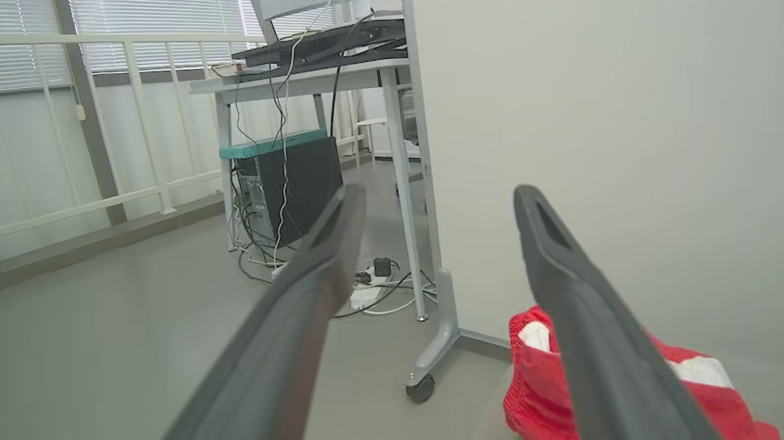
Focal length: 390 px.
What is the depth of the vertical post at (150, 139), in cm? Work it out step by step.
Physical size ≈ 106.1 cm
Edges: (125, 41), (169, 213)
Apparent size = √((169 - 125)² + (213 - 41)²) = 178 px
Depth = focal length · physical size / apparent size = 390 · 106.1 / 178 = 232.5 cm
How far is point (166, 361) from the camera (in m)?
1.18
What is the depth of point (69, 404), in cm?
104.8
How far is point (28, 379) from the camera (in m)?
1.18
